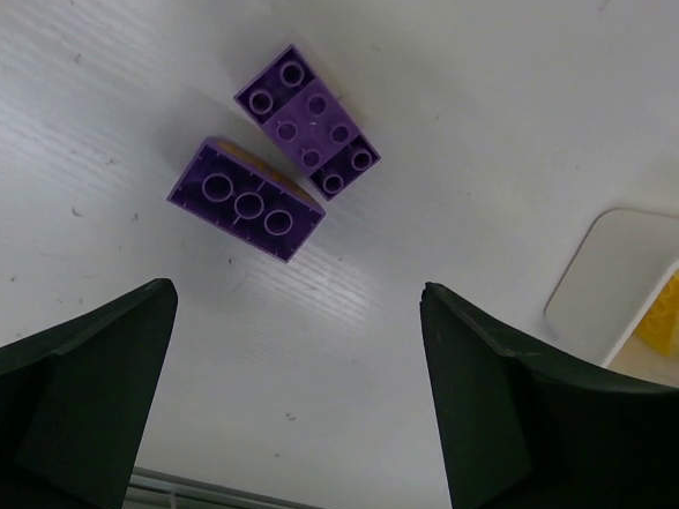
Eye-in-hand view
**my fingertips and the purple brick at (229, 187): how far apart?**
About 6.8 cm.

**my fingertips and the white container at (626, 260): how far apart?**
About 19.8 cm.

